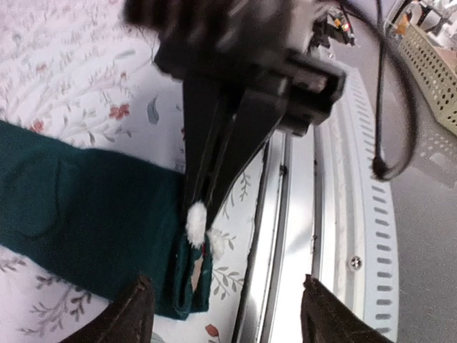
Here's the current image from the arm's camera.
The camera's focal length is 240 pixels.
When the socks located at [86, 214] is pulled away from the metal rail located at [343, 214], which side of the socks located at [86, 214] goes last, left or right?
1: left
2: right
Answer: 2: right
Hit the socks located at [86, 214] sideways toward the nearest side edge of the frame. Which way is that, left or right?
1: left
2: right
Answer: 1: left
